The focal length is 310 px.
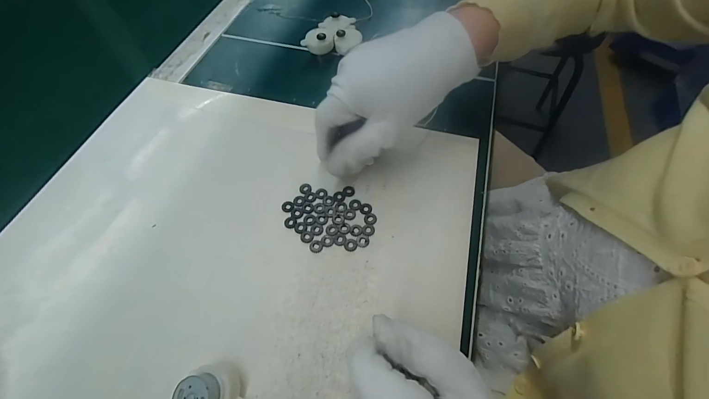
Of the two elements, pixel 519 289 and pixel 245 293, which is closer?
pixel 245 293

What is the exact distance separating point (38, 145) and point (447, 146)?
101.0 centimetres

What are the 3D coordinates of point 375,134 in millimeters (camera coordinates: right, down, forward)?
(16, -50, 239)

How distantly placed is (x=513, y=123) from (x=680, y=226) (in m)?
0.996

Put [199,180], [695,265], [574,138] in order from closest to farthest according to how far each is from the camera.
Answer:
[695,265]
[199,180]
[574,138]

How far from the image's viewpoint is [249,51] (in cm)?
39.1

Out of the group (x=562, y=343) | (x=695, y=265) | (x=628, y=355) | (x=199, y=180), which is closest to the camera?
(x=695, y=265)

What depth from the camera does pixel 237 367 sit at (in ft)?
0.682

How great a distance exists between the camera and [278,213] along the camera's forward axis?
0.882 ft

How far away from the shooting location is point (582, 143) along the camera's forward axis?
133.1cm

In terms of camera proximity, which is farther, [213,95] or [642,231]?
[213,95]

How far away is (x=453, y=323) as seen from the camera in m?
0.224

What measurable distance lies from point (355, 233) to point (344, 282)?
0.135ft

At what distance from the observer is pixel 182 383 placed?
18.1cm

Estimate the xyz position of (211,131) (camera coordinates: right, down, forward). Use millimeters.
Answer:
(-150, -72, 325)

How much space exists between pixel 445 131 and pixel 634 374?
23.0 cm

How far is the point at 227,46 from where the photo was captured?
0.395 metres

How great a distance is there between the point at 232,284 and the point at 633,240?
283 millimetres

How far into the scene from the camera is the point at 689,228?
0.576 feet

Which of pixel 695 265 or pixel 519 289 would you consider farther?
pixel 519 289

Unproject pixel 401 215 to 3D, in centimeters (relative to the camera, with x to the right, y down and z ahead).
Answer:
(4.0, 1.3, 26.4)

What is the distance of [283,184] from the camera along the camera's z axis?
28.5 centimetres

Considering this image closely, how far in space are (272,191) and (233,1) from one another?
0.329 meters
